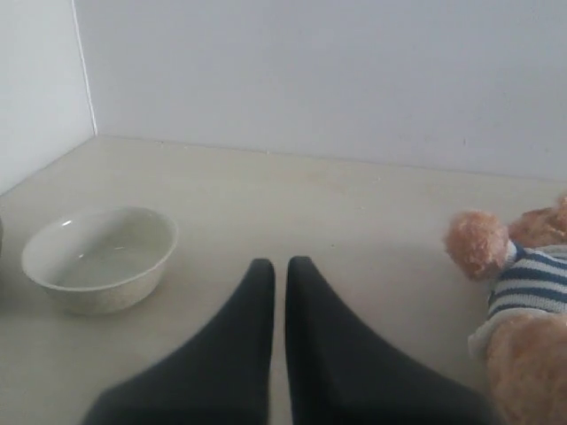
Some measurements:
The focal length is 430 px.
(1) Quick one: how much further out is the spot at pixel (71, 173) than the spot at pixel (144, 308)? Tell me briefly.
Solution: by 23.5 centimeters
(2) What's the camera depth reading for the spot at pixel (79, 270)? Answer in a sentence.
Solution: I'd say 42.0 centimeters.
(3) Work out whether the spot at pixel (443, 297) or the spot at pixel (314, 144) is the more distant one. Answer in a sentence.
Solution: The spot at pixel (314, 144) is the farther one.
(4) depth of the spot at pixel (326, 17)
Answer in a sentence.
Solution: The camera is 60.7 centimeters from the spot at pixel (326, 17).
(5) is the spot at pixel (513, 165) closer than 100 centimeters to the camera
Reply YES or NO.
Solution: YES.
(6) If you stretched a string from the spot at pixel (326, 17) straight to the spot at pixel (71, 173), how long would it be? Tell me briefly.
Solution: Best guess: 42.2 centimeters.
